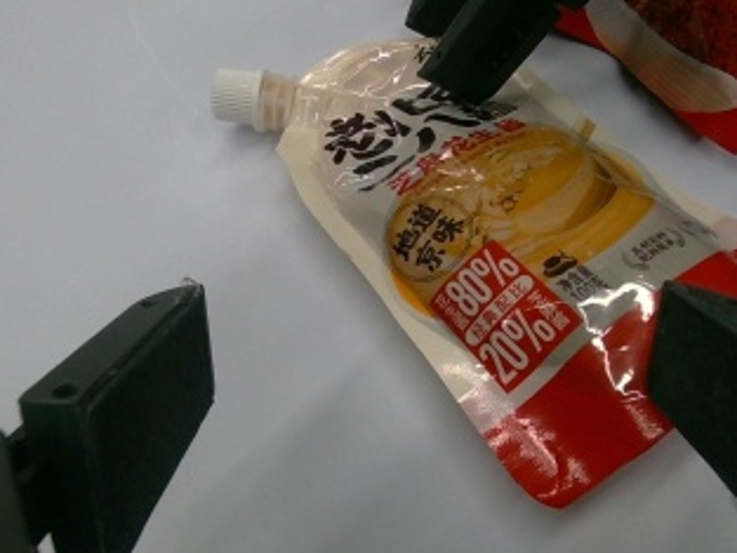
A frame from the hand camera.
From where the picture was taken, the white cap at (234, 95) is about 16.7 cm away.
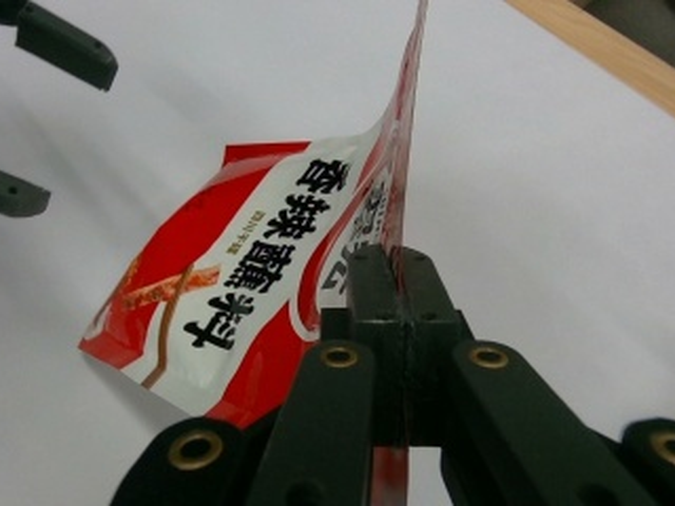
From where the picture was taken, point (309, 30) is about 35.9 cm away.
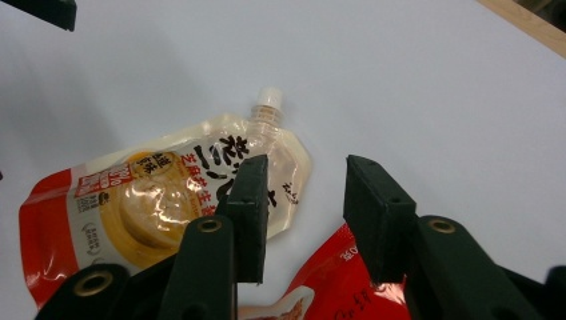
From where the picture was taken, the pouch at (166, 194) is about 16.5 cm away.
